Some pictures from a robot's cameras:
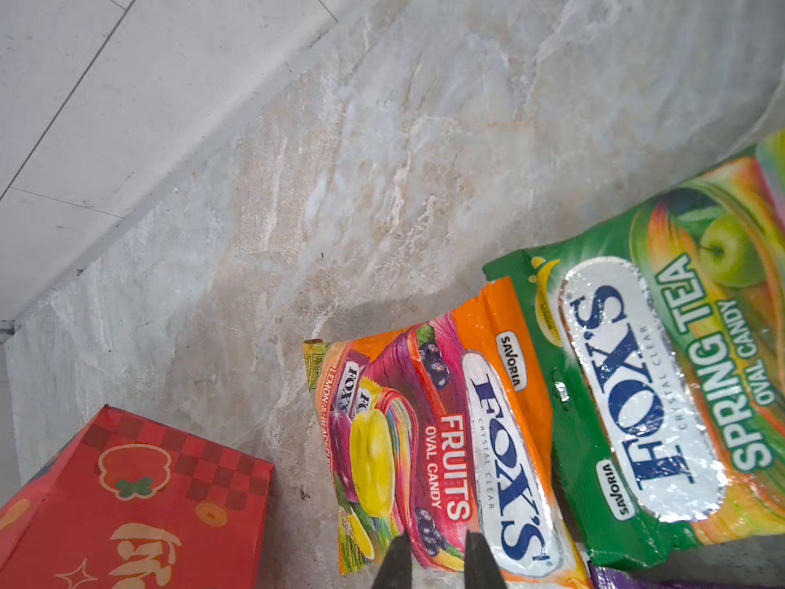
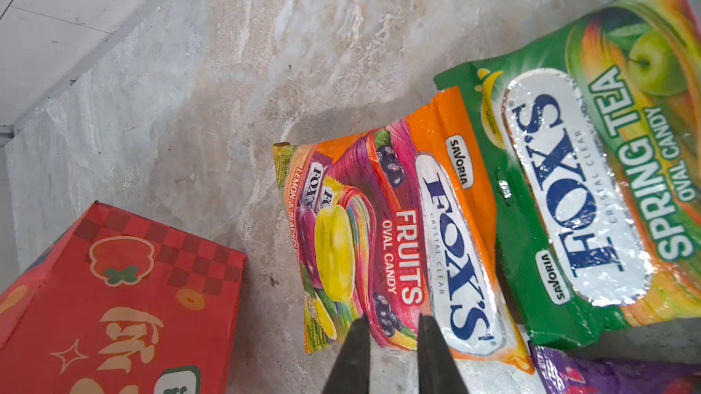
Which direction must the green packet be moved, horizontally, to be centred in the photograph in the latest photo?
left
